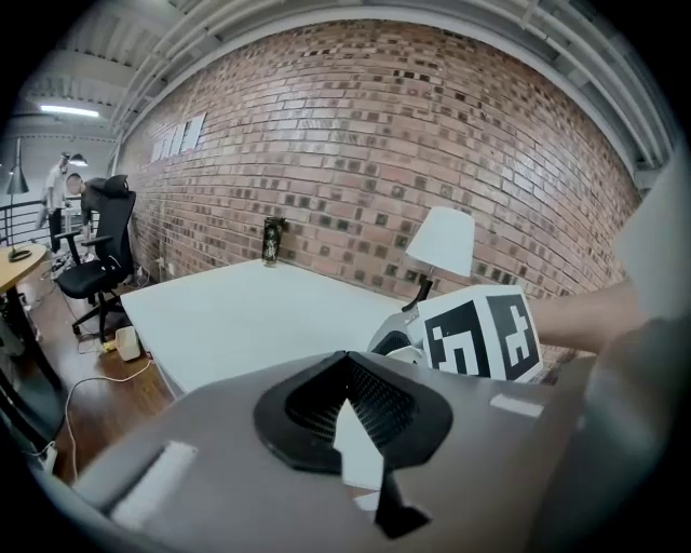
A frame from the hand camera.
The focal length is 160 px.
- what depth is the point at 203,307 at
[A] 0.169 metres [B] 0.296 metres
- B
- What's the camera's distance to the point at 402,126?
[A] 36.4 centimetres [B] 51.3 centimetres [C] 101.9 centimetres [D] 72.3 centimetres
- B
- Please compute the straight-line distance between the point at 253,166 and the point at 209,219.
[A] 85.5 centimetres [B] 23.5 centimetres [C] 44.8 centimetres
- C
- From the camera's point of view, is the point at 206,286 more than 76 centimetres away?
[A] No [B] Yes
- A
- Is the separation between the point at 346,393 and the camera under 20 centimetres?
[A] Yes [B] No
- A
